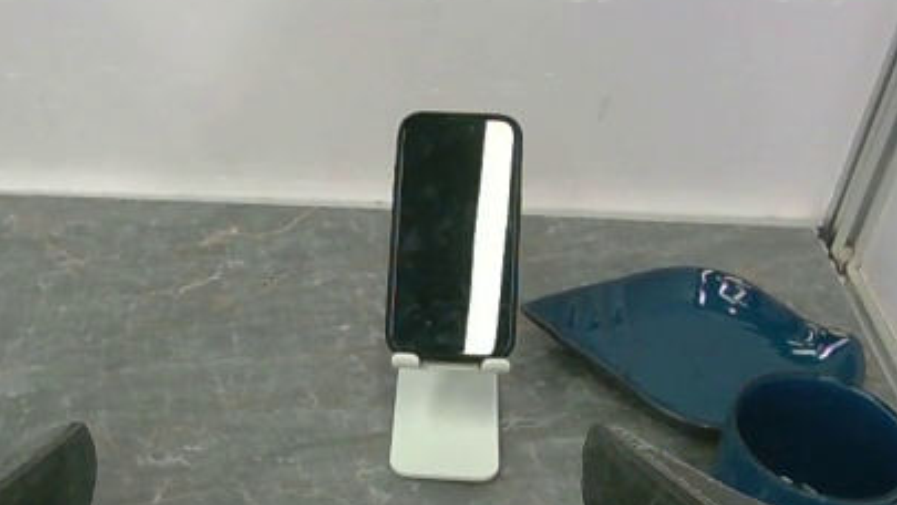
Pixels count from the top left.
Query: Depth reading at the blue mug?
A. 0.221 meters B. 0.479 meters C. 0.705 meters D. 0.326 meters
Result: B
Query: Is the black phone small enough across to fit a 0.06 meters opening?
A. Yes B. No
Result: B
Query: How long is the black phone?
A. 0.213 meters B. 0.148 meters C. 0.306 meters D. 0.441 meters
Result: B
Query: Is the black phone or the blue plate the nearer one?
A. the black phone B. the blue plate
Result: A
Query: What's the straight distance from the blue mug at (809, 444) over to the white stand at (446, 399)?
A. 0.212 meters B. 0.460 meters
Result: A
